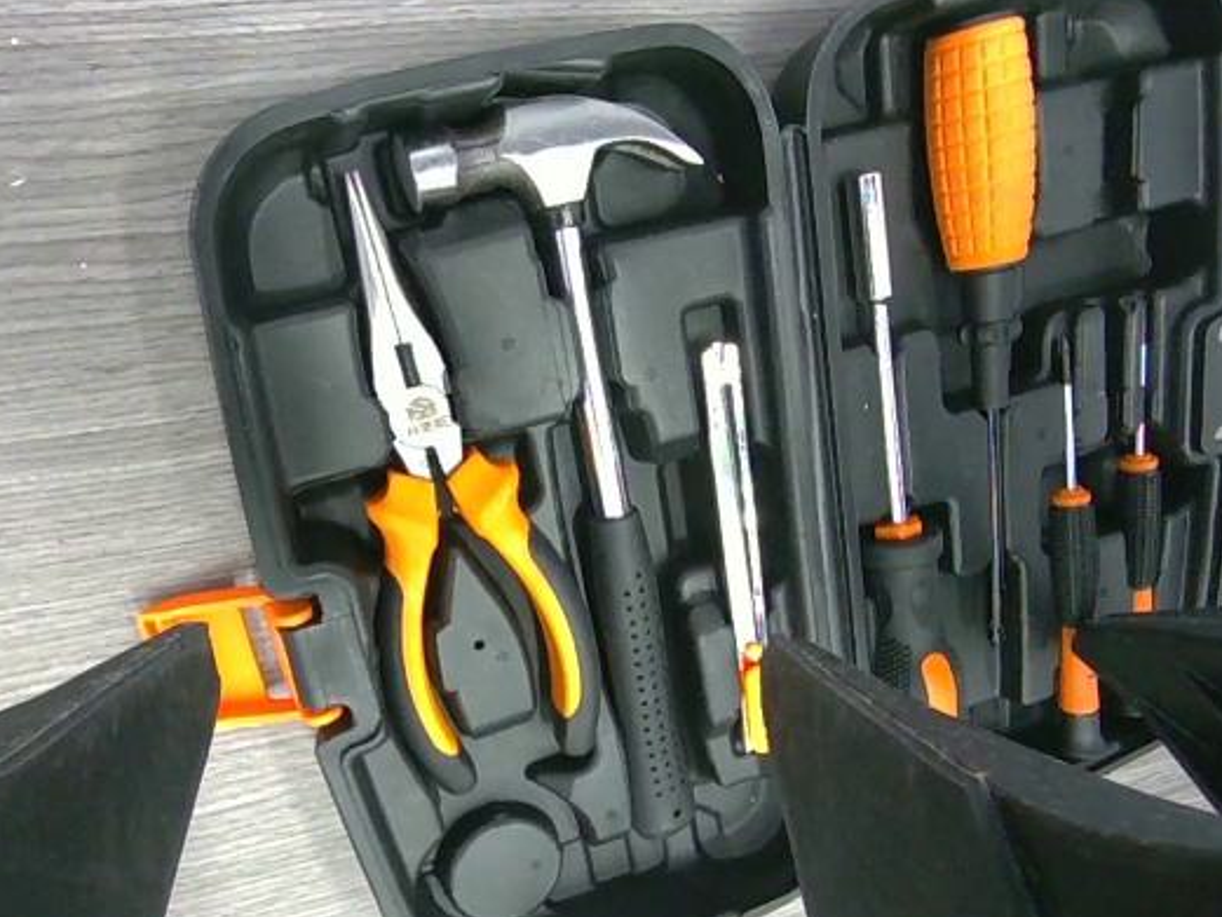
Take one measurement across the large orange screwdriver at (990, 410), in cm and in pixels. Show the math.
Real size ~ 19.3 cm
Edge pixels: (977, 23), (999, 667)
Apparent size = sqrt((999 - 977)**2 + (667 - 23)**2) = 644 px
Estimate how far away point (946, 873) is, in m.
0.088
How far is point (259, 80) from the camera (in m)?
0.217
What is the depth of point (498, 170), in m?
0.213
